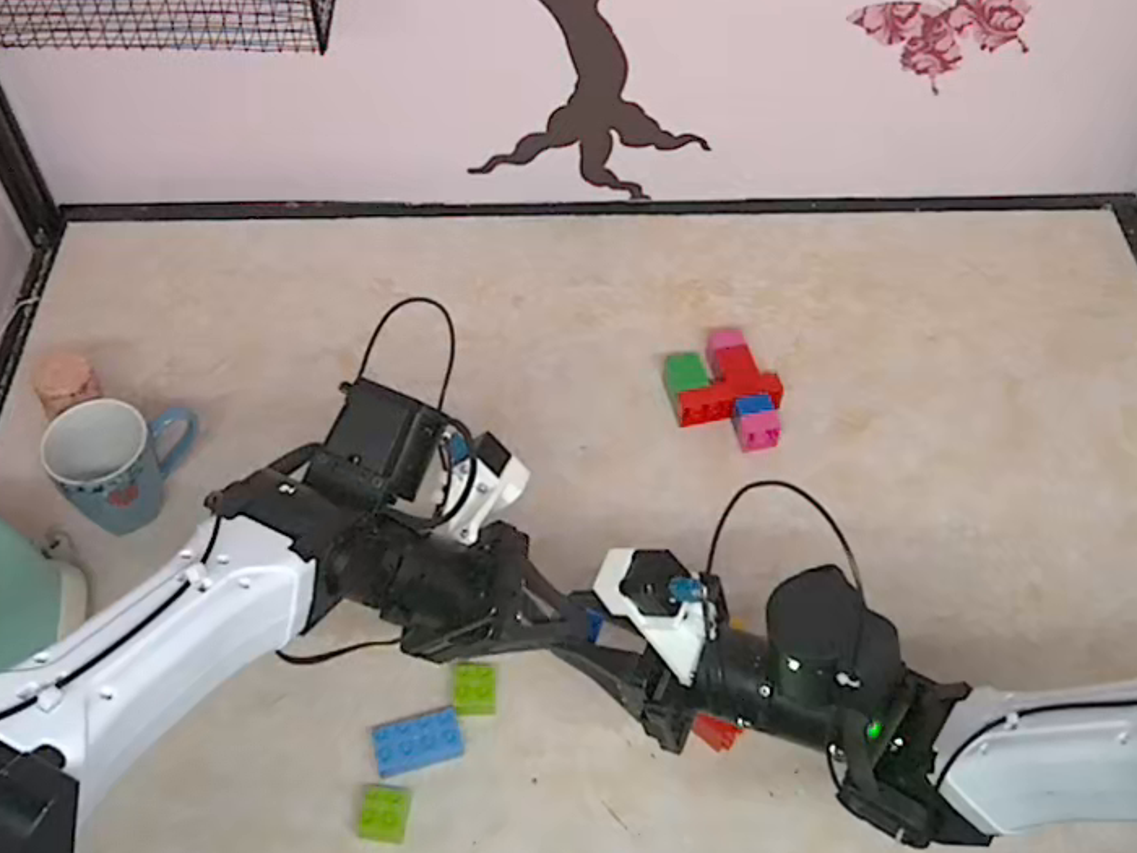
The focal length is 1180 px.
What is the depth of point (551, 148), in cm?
122.6
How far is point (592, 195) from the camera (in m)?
1.263
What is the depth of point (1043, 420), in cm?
107.5
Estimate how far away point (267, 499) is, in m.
0.629
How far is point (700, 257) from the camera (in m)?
1.203
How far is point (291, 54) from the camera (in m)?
0.888
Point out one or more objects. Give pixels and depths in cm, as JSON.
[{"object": "red long brick", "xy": [697, 407], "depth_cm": 106.1}, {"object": "blue floral mug", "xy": [104, 458], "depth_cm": 97.9}, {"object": "small pink cup", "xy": [62, 381], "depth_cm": 95.6}]
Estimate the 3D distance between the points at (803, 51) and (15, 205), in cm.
81.4
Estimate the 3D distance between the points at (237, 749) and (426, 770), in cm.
14.7
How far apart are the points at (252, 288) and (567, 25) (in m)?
0.407
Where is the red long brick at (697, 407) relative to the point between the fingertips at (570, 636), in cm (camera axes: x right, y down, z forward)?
11.8, -13.6, 26.0
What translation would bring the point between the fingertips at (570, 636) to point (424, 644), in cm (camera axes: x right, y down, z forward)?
-9.4, -0.7, -4.5
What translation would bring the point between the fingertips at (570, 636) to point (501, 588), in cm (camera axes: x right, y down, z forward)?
-4.4, -5.1, -8.3
